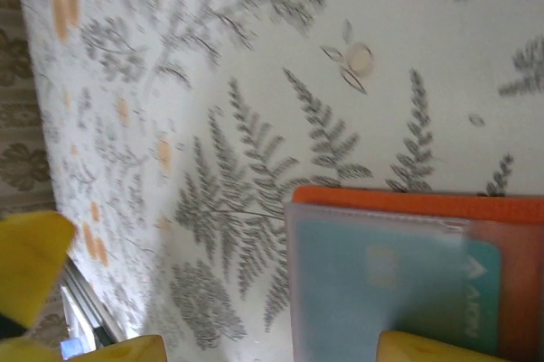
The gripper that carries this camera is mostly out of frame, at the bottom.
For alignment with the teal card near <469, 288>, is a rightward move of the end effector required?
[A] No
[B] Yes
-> B
